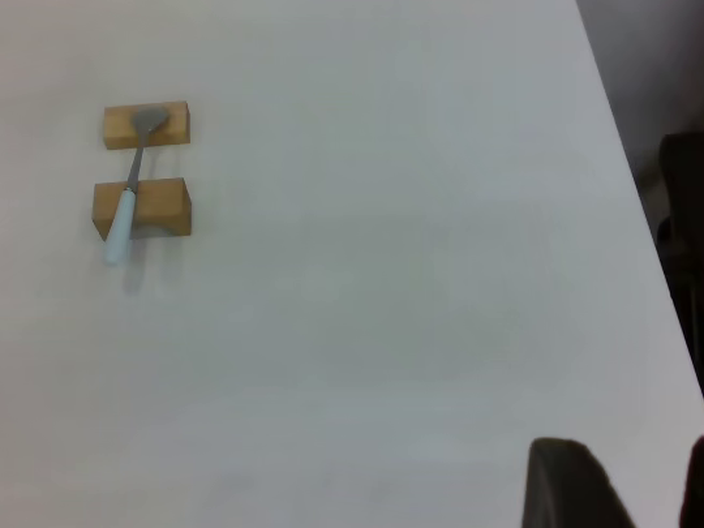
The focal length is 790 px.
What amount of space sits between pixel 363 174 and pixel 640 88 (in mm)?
549

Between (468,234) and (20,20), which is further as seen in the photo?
(20,20)

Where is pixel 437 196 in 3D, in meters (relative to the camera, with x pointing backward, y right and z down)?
(-0.566, 0.060, -0.048)

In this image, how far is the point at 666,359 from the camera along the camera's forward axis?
19.89 inches

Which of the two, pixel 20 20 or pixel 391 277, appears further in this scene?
pixel 20 20

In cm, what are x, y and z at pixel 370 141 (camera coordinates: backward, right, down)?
(-59.0, 1.4, -9.1)

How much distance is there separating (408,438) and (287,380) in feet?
0.27

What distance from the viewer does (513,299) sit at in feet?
1.72

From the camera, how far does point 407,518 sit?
0.45m

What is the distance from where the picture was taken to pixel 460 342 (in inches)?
20.02

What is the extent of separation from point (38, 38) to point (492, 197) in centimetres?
38.4

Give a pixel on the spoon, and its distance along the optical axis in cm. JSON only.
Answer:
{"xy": [127, 206], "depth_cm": 51.5}

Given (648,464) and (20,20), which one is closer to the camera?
(648,464)

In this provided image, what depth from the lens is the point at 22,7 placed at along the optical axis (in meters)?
0.66

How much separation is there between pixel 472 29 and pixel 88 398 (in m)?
0.41

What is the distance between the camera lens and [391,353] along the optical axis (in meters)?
0.50

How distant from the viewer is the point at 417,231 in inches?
21.67

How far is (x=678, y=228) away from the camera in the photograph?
81.2 centimetres
